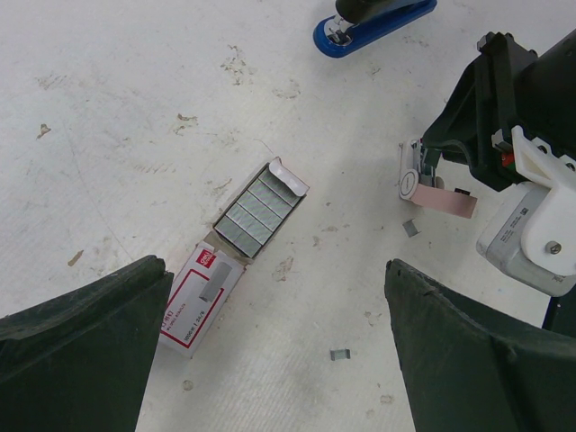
(1) Need depth of the spot at pixel [282, 43] from the camera. Reply in plain English.
Solution: I'd estimate 34.3 centimeters.
(2) Where along the depth axis is the spot at pixel [167, 19], counting from the camera? Reply in plain English.
Solution: 31.7 centimeters, roughly.
(3) Say the depth of the spot at pixel [367, 58]. Reply in plain English.
Solution: Looks like 36.6 centimeters.
(4) If I'm looking through this camera, how far away is the spot at pixel [335, 281]? Reply in plain English.
Solution: Roughly 29.9 centimeters from the viewpoint.
(5) From the camera, how far is the spot at pixel [326, 23]? Reply in plain English.
Solution: About 34.8 centimeters.
(6) The spot at pixel [445, 384] is how far from the camera? Reply in plain English.
Solution: Depth: 9.0 centimeters.
(7) Give me the direct distance from the spot at pixel [445, 384] to the spot at pixel [167, 19]. Reply in plain English.
Solution: Approximately 33.0 centimeters.
(8) How far is the spot at pixel [282, 43] to the spot at pixel [193, 331]? Reply in plain English.
Solution: Somewhere around 25.1 centimeters.
